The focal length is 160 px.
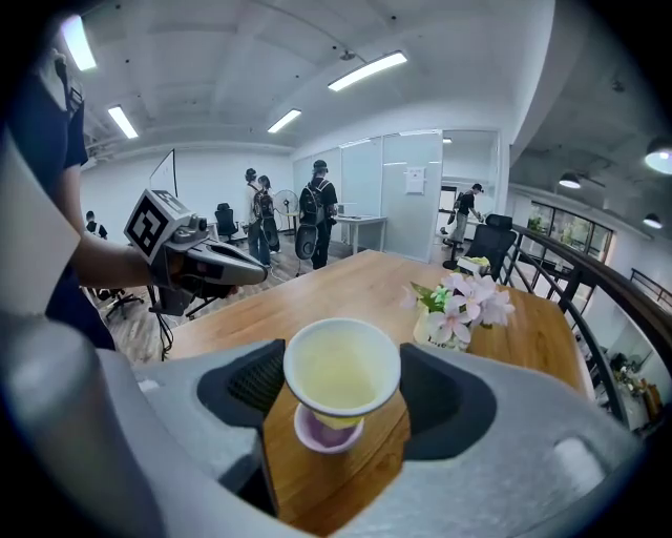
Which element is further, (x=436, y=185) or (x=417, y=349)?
(x=436, y=185)

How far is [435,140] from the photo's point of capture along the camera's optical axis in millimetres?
2027

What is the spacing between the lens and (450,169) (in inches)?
116.96

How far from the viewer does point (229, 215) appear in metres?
3.530

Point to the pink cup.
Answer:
(328, 429)

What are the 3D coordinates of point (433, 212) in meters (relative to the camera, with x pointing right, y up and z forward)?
(1.622, 0.893, 2.459)

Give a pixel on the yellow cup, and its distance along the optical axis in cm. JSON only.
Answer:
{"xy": [341, 368], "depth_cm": 9.2}

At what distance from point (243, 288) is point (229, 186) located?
326.5cm

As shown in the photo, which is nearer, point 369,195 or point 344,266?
point 344,266

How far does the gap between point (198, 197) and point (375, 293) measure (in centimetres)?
467.2

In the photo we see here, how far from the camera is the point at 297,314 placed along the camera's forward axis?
1.397ft

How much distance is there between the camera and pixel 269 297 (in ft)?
1.637

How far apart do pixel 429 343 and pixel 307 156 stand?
5.127 meters

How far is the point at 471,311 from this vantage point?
0.182 meters

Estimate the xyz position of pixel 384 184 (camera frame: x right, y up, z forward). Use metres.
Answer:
(0.888, 1.577, 2.883)

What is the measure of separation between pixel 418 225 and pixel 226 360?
122.94 inches

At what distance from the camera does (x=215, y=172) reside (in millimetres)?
3123

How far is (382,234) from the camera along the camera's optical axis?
10.503 ft
